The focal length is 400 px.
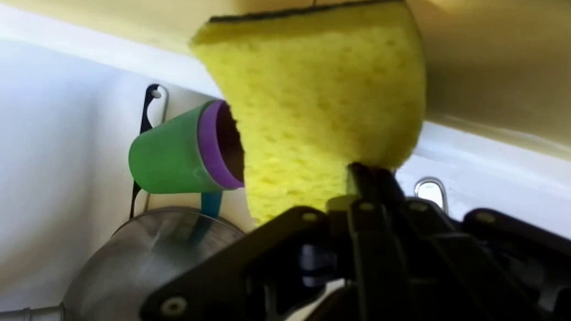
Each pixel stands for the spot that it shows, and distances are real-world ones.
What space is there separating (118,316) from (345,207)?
254 mm

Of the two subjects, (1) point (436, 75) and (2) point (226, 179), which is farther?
(2) point (226, 179)

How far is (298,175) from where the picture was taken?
166mm

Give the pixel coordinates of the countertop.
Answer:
(523, 53)

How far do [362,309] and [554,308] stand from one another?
0.194ft

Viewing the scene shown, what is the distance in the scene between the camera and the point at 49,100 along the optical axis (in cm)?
32.2

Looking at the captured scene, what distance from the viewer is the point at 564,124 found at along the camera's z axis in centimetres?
14.3

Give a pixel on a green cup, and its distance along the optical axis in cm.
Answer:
(167, 158), 31.7 cm

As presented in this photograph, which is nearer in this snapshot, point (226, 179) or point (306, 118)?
point (306, 118)

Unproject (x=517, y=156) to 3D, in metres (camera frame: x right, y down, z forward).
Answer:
(0.094, -0.002, 0.161)

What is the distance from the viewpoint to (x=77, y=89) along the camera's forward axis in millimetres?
343

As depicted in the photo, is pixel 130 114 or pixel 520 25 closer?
pixel 520 25

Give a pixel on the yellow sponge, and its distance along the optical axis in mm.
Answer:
[318, 91], 142 mm

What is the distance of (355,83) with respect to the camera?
5.45 inches

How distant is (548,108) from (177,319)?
5.52 inches

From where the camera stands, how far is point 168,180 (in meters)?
0.33

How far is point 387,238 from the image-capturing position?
0.337 feet

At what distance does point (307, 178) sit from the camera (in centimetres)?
16.6

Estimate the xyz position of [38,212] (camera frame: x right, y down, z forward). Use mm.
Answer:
(-212, 44, 354)

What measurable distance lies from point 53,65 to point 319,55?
0.845ft

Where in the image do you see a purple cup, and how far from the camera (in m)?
(207,142), 0.296 m
